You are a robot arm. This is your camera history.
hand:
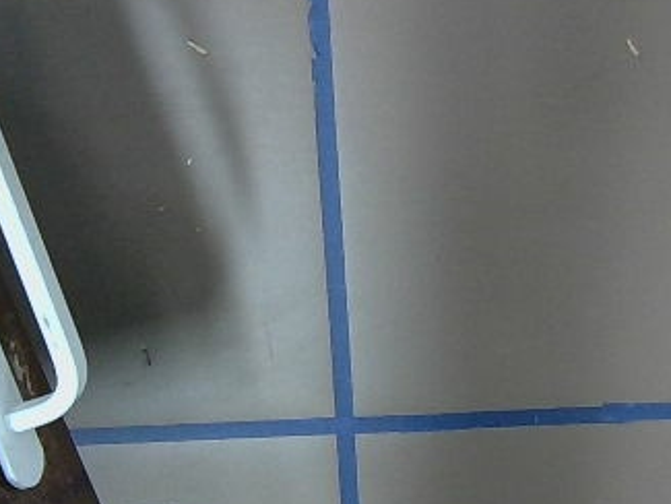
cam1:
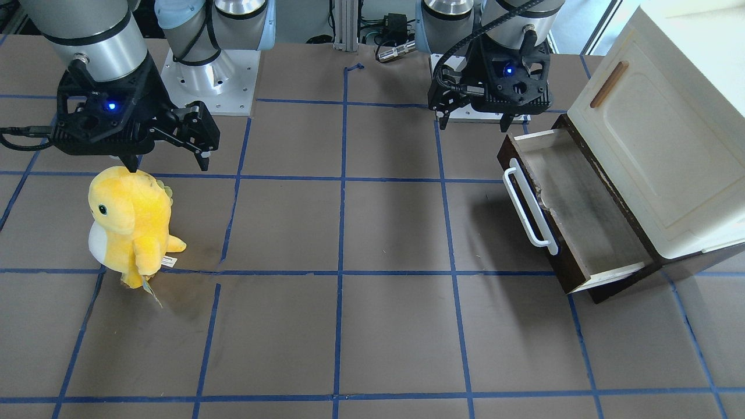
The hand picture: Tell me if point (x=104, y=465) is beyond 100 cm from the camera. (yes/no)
no

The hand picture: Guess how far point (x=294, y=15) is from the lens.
45.5 cm

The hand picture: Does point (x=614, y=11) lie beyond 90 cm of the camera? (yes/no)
no

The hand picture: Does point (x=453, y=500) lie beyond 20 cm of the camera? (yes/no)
yes

